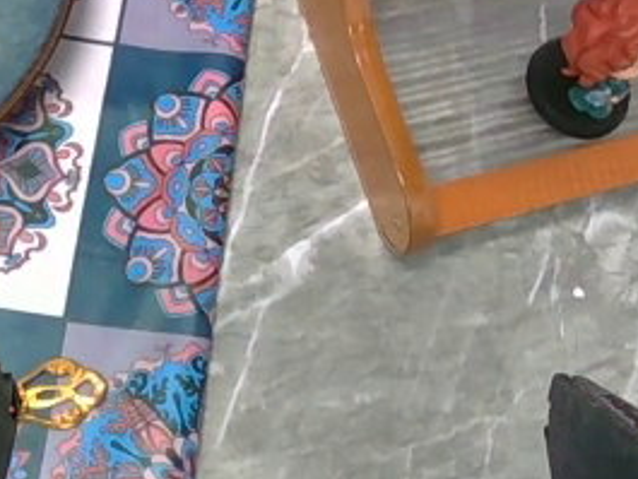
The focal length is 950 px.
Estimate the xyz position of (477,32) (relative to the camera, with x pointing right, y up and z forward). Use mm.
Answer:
(71, 92, 424)

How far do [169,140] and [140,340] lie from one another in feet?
0.269

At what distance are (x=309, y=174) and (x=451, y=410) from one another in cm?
11.2

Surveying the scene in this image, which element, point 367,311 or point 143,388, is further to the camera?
point 367,311

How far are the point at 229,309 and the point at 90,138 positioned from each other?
88 mm

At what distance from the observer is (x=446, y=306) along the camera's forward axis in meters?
0.387

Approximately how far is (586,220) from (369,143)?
106 millimetres

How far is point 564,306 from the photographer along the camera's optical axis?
1.303 ft

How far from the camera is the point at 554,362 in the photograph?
38.9cm

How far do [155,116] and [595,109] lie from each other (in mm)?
180

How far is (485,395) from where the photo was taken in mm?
380

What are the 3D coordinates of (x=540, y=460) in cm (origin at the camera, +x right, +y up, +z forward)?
(8.9, -8.9, 37.6)

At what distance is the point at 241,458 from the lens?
35.5cm

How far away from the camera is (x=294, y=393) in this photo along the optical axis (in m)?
0.366

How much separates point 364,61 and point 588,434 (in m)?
0.260

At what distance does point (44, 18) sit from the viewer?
0.365 m

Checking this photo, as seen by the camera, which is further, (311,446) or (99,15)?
(99,15)

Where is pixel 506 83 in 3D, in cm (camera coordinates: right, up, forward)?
(8.2, 6.8, 41.7)

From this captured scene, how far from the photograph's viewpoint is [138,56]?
0.391 meters

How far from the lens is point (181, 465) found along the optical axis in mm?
343

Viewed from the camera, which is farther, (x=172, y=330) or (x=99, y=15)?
(x=99, y=15)
